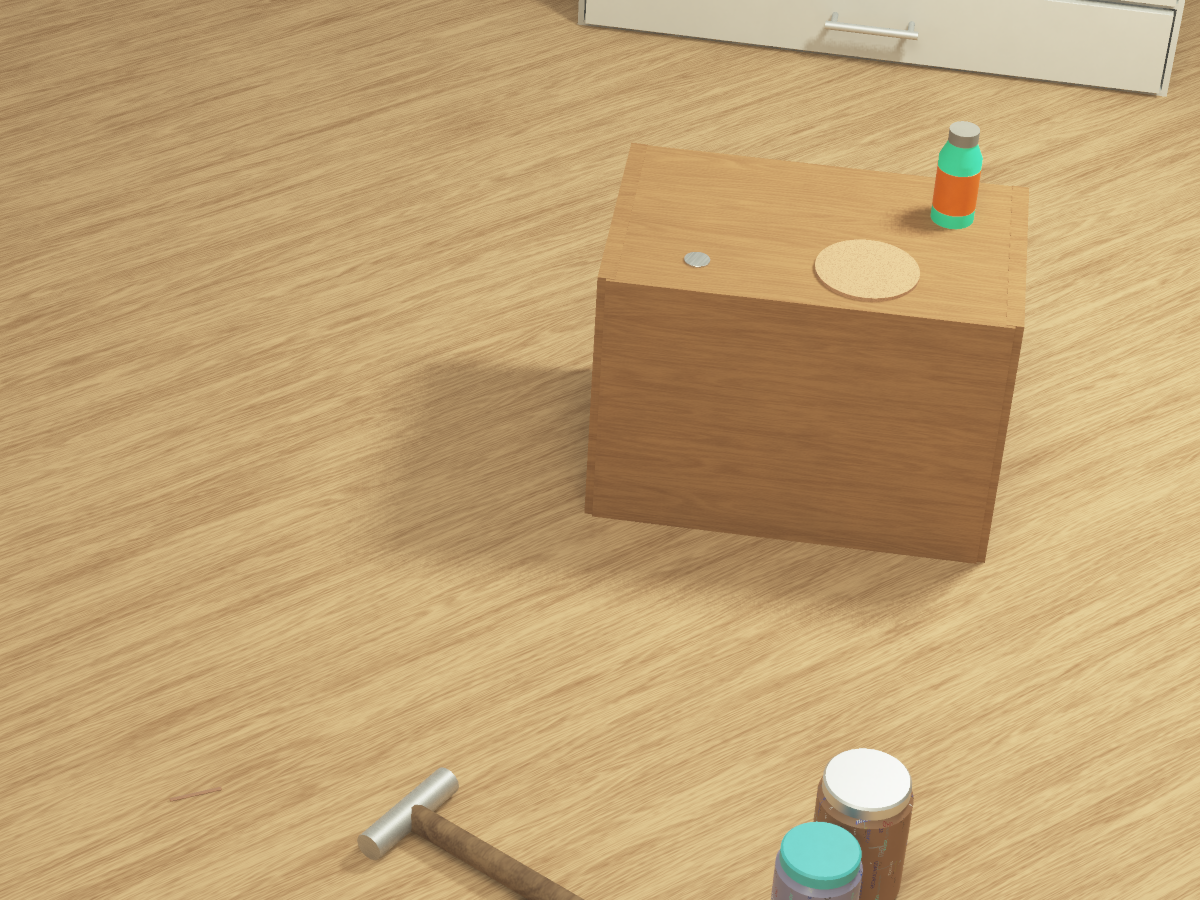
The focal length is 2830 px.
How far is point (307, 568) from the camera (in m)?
2.82
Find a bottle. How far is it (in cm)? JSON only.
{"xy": [957, 177], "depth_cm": 279.2}
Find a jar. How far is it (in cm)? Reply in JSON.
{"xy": [817, 864], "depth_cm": 235.8}
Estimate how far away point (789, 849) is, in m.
2.37
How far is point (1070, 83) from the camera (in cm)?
365.3
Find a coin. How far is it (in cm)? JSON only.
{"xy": [697, 259], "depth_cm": 276.0}
